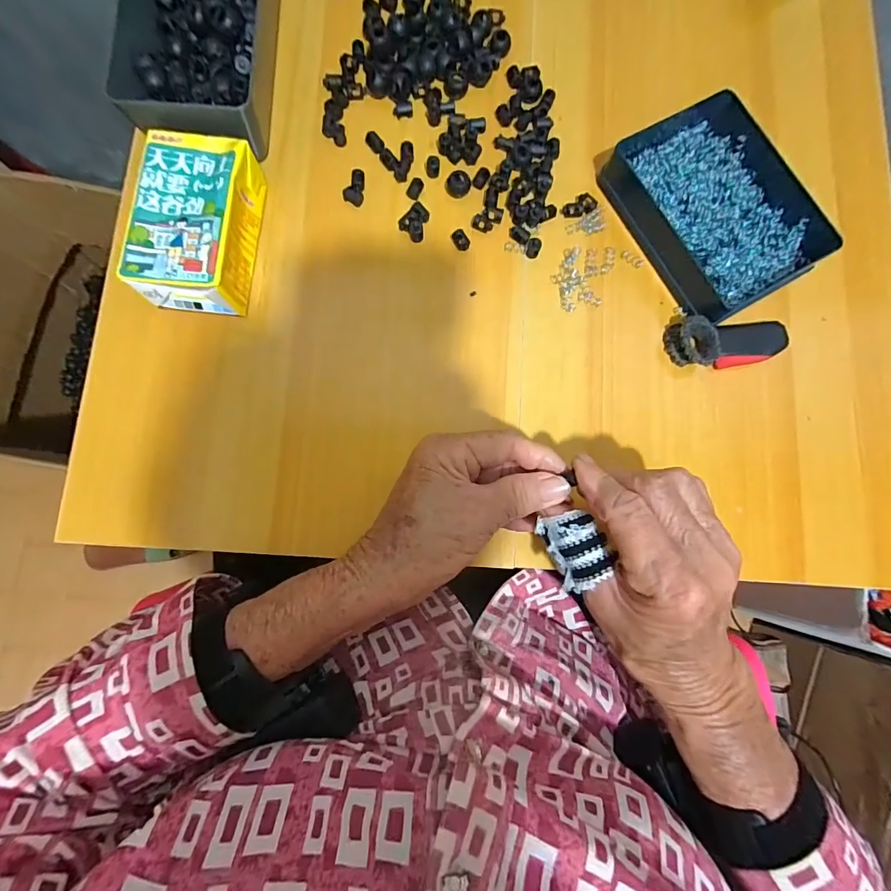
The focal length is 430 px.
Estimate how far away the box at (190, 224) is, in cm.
29.4
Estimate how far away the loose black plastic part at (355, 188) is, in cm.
32.4
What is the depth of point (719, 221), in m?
0.309
